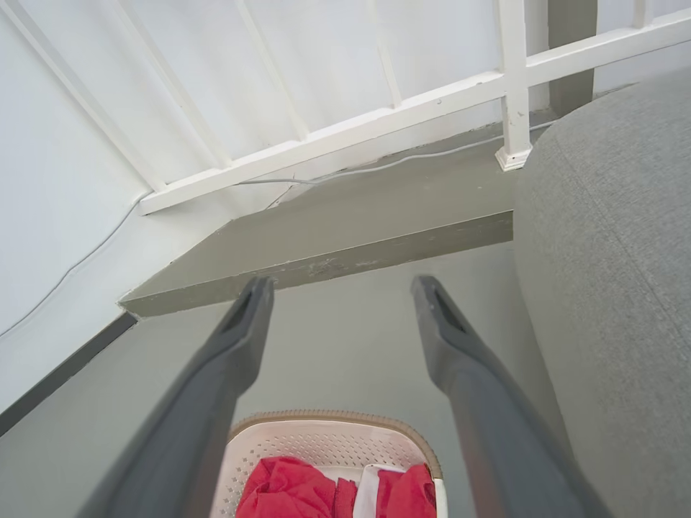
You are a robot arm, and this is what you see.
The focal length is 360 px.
estimated depth of point (x=301, y=97) (cm): 89.6
point (x=198, y=44) distance from lens (cm): 80.2
point (x=478, y=70) depth estimate (cm): 84.0
point (x=659, y=455) vs point (x=422, y=44) closest: point (x=659, y=455)
point (x=670, y=421) camera distance (cm): 17.8
camera depth of point (x=555, y=69) (cm): 59.2
